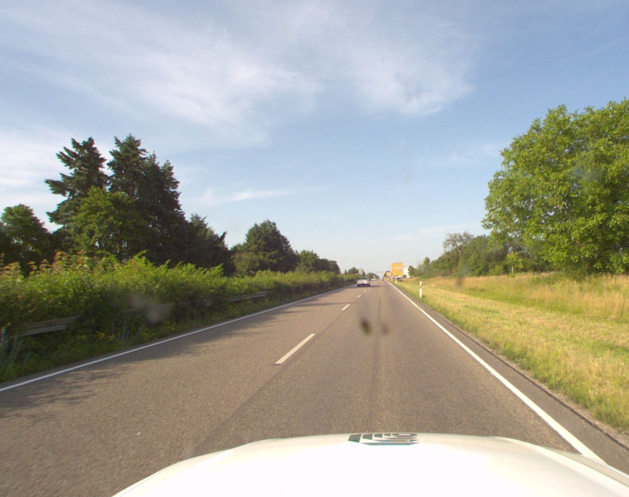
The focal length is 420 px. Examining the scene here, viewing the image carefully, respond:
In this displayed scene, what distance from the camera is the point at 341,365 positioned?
7211 millimetres

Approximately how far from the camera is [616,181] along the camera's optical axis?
708 inches

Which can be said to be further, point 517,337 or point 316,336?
point 316,336

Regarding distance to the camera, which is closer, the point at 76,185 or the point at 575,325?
the point at 575,325

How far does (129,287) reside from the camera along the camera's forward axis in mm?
12472

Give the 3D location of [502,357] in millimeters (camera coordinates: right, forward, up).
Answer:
(3592, 7459, -2041)

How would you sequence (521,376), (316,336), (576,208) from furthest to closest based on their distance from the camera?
(576,208) → (316,336) → (521,376)

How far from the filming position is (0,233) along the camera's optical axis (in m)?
31.8

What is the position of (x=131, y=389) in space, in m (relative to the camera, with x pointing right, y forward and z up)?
(-2.51, 6.28, -1.98)

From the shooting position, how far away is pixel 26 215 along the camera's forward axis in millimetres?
35480

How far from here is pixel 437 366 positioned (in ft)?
22.4

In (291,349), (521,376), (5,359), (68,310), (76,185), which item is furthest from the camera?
(76,185)

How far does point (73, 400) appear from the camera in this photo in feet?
19.3

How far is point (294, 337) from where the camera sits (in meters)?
10.9

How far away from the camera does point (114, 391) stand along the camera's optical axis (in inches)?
247

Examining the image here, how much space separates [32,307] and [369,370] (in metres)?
6.35

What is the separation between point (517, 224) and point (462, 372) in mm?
22031

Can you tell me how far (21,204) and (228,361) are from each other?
34.8 metres

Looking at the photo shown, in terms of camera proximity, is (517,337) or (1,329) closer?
(1,329)

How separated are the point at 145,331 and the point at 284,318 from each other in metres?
5.97

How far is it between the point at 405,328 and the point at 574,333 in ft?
14.8

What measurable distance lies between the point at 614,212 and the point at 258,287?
1934 centimetres

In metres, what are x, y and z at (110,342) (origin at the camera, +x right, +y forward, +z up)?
(-4.46, 10.13, -2.11)
